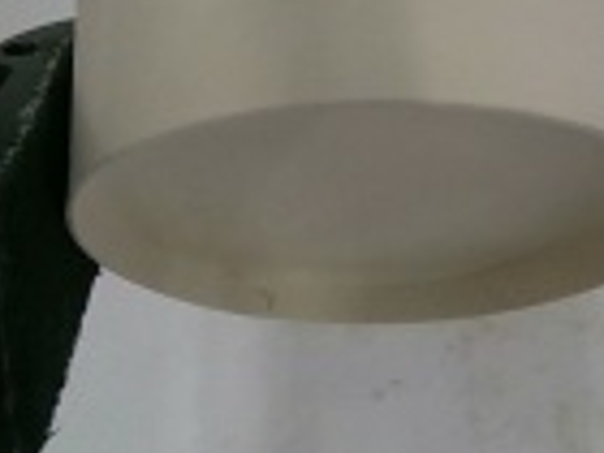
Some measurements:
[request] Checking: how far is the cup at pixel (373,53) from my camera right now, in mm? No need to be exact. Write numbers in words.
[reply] Sixty-three millimetres
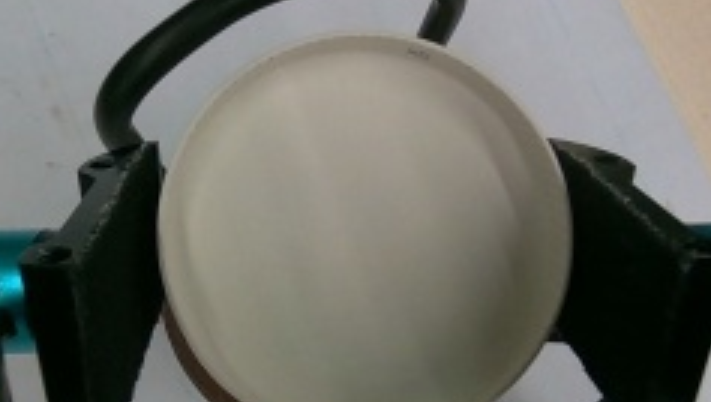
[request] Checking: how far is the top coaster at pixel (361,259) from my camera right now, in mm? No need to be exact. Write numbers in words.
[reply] Ninety-five millimetres
